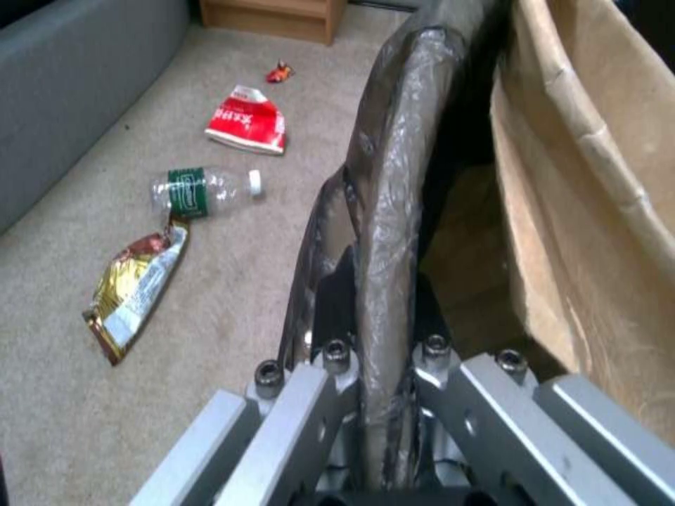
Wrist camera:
Estimate how far from the lens the spot at pixel x=281, y=105 is.
A) 83 centimetres B) 56 centimetres
Answer: A
Estimate how far from the lens the spot at pixel x=223, y=185 is.
A) 33 centimetres B) 61 centimetres
Answer: B
Estimate how far from the lens the spot at pixel x=126, y=39 is.
A) 15 centimetres B) 44 centimetres C) 26 centimetres D) 74 centimetres
Answer: D
Estimate how far from the lens the spot at pixel x=17, y=296 is.
A) 31 centimetres B) 74 centimetres C) 48 centimetres D) 20 centimetres
Answer: C
Estimate how far from the lens the spot at pixel x=117, y=308 is.
A) 31 centimetres B) 46 centimetres C) 20 centimetres D) 68 centimetres
Answer: B
